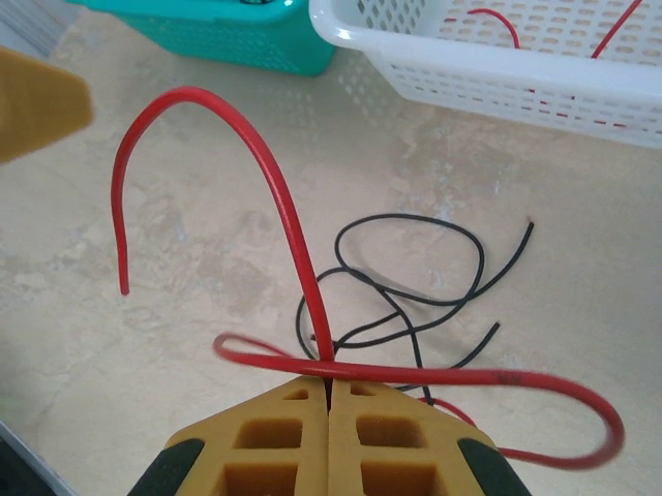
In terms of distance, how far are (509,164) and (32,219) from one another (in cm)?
46.2

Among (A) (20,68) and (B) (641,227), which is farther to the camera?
(B) (641,227)

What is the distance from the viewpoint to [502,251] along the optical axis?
270mm

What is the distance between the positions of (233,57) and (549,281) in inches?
12.83

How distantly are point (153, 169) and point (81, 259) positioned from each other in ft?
0.360

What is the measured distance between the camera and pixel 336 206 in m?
0.319

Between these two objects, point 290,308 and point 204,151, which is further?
point 204,151

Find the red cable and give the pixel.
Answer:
(279,196)

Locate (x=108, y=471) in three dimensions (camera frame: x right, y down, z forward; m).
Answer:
(-0.169, 0.174, 0.310)

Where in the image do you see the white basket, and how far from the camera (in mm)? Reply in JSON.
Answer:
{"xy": [497, 78], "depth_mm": 199}

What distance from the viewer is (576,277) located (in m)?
0.251

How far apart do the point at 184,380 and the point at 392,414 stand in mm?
280

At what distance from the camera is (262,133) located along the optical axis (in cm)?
36.5

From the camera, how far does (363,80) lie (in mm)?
348

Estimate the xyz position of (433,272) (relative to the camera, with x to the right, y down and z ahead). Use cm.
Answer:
(7.2, 1.8, 28.0)

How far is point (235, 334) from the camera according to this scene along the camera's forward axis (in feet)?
1.022

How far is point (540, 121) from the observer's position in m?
0.271

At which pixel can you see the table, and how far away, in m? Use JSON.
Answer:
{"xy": [155, 342], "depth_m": 0.332}

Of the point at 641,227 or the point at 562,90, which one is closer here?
the point at 562,90

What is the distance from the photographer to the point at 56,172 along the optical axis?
43.7 centimetres
